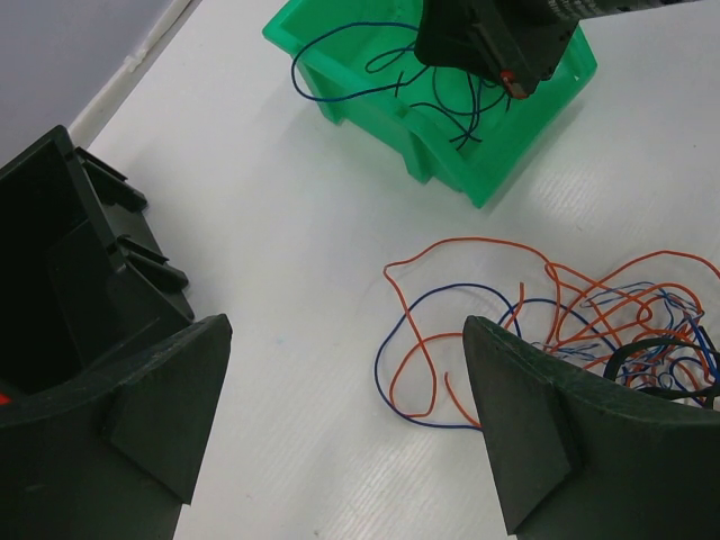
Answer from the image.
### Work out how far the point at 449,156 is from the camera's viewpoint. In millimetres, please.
Approximately 257 millimetres.

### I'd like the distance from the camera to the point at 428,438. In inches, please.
Approximately 10.7 inches.

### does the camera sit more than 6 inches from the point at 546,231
Yes.

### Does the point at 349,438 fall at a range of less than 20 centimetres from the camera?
No.

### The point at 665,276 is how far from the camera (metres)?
Approximately 0.260 metres.

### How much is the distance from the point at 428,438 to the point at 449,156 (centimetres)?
Approximately 17.0 centimetres.

